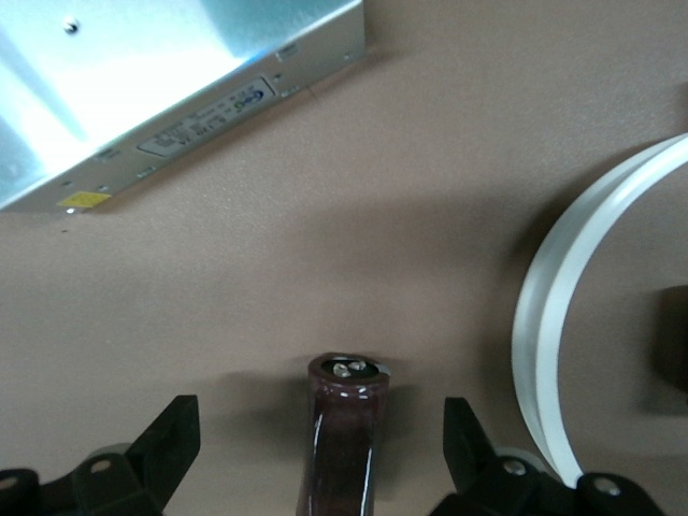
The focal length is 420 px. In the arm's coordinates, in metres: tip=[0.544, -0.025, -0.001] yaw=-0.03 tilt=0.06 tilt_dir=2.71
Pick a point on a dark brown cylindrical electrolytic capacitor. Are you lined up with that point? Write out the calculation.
Dark brown cylindrical electrolytic capacitor: at (349, 384)
Going straight down, the gripper lands at: (321, 420)
Error right in the image ≈ 0.012 m
Error up in the image ≈ 0.021 m
Image right, in the arm's axes = (cos(yaw), sin(yaw)) = (cos(-0.03), sin(-0.03)) = (1.000, -0.030)
Image up, in the arm's axes = (-sin(yaw), cos(yaw)) = (0.030, 1.000)
Move = error right × image right + error up × image up = 0.012 × (1.000, -0.030) + 0.021 × (0.030, 1.000) = (0.013, 0.021) m
New position = tip + move = (0.544, -0.025) + (0.013, 0.021) = (0.557, -0.004) m
Distance to move = √(0.013² + 0.021²) = 0.025 m
Lined up (within 0.02 m)? 0.025 ≥ 0.02, so no
